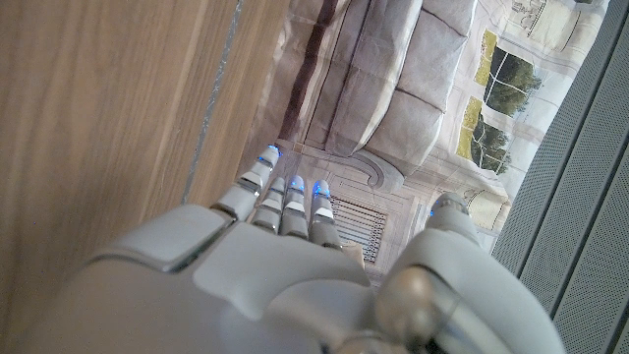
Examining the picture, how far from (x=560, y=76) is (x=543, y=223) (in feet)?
2.959

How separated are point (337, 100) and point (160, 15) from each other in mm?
394

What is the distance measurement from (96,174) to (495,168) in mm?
873

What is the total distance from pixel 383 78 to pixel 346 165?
0.213 meters

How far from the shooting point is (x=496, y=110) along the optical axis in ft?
2.144

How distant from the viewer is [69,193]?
15.0cm

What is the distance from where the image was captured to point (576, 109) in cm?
115.4

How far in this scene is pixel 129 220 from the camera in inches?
8.62

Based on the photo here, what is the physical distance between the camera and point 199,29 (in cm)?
22.7

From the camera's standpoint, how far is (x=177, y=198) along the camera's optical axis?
0.301 meters

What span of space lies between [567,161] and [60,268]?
1.832 m

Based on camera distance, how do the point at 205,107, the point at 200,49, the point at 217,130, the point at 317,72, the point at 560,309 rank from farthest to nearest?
the point at 560,309 → the point at 317,72 → the point at 217,130 → the point at 205,107 → the point at 200,49

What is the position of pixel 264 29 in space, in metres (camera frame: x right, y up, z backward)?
(-0.103, 0.276, -0.424)

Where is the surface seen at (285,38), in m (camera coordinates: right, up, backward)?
(-0.080, 0.329, -0.537)

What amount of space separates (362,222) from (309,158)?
231 millimetres

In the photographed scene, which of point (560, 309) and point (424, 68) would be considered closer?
point (424, 68)

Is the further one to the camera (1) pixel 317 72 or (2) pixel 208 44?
(1) pixel 317 72

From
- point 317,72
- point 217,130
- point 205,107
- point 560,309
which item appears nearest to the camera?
point 205,107

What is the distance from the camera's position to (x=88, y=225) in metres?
0.174

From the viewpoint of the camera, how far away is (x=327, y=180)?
0.607 m

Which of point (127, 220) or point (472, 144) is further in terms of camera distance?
point (472, 144)

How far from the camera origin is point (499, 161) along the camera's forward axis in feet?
2.197

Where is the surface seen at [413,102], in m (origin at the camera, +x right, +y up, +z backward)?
(0.229, 0.182, -0.529)
